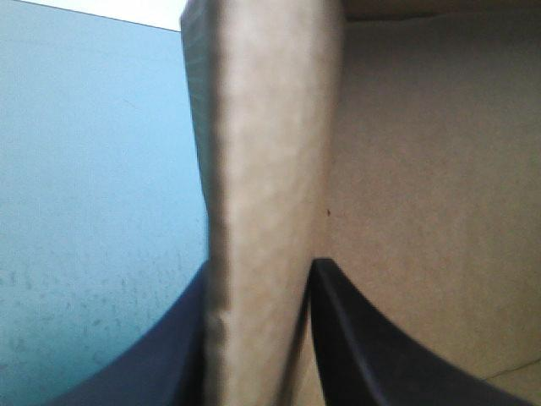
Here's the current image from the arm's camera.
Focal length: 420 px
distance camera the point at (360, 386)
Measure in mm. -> 68 mm.
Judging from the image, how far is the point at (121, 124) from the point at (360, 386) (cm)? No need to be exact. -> 40 cm.
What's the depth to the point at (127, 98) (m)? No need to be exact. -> 0.44 m.
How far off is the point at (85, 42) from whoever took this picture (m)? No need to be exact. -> 0.45 m.
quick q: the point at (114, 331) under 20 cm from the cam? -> No.
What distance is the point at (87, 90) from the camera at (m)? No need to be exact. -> 0.42 m.
